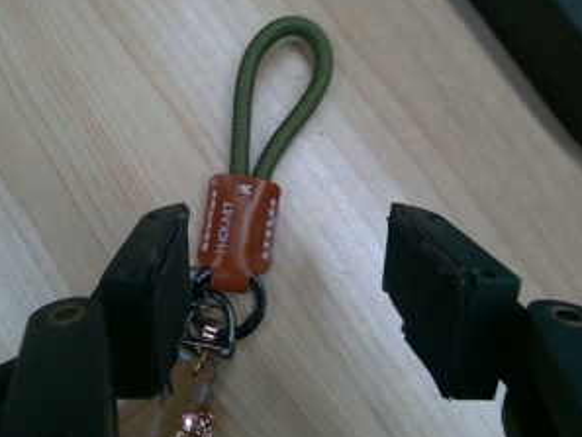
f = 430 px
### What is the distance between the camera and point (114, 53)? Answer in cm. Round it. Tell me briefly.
Point (114, 53) appears at a camera distance of 16 cm.

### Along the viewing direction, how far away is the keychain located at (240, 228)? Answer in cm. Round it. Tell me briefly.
The keychain located at (240, 228) sits 14 cm from the camera.

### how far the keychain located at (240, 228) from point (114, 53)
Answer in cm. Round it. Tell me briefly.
Taking depth into account, the keychain located at (240, 228) and point (114, 53) are 9 cm apart.

